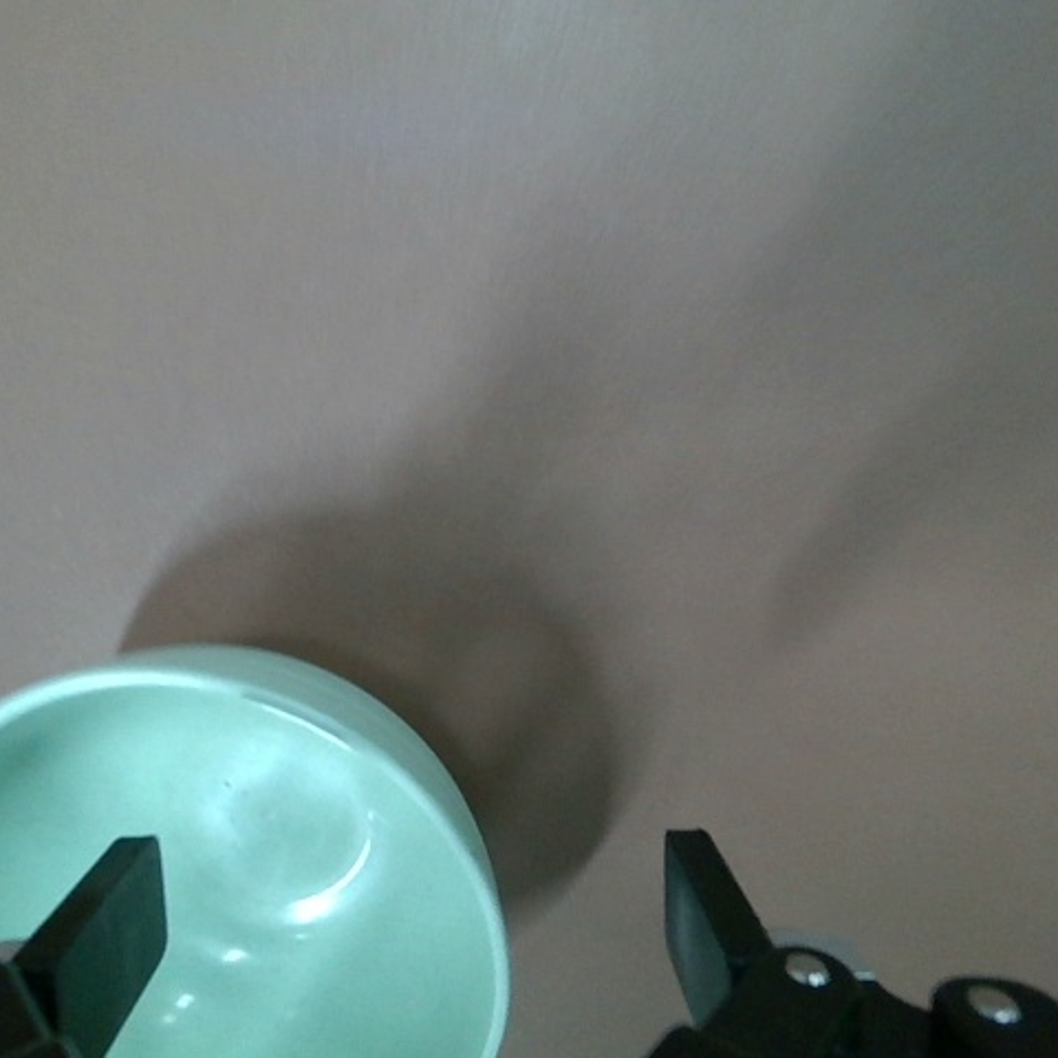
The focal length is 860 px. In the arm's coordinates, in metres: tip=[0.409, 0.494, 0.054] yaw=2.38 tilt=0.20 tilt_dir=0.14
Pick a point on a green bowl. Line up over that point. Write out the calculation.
Green bowl: pixel (333, 913)
Where the gripper would land: (441, 762)
Offset right in the image ~ -0.031 m
Offset up in the image ~ -0.053 m
Image right, in the arm's axes = (cos(yaw), sin(yaw)) = (cos(2.38), sin(2.38)) = (-0.724, 0.690)
Image up, in the arm's axes = (-sin(yaw), cos(yaw)) = (-0.690, -0.724)
Move = offset right * image right + offset up * image up = -0.031 * (-0.724, 0.690) + (-0.053) * (-0.690, -0.724) = (0.059, 0.017) m
New position = tip + move = (0.409, 0.494) + (0.059, 0.017) = (0.468, 0.511) m
Distance to move = sqrt(0.059**2 + 0.017**2) = 0.061 m
Lined up before moving (within 0.02 m)? 0.061 >= 0.02, so no
